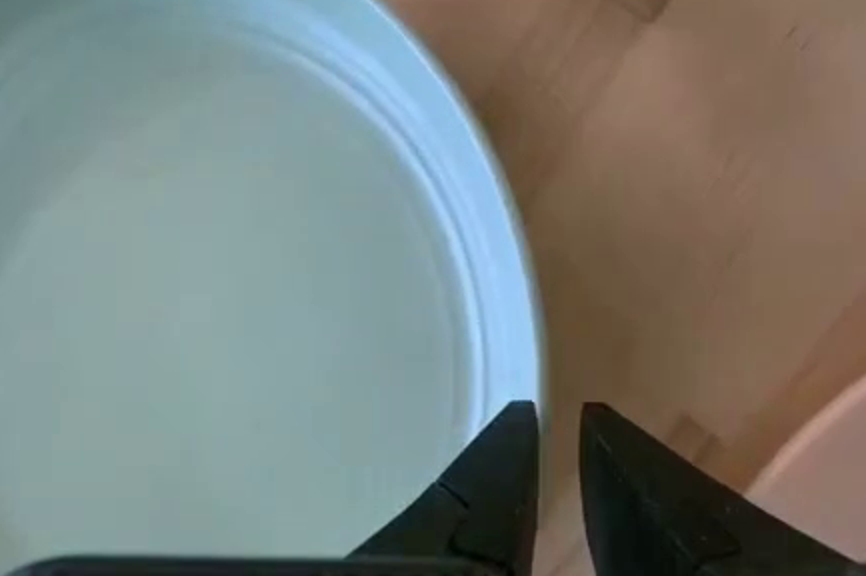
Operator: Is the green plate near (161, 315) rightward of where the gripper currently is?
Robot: No
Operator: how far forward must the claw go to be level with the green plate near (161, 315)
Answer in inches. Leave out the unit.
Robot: 2.2
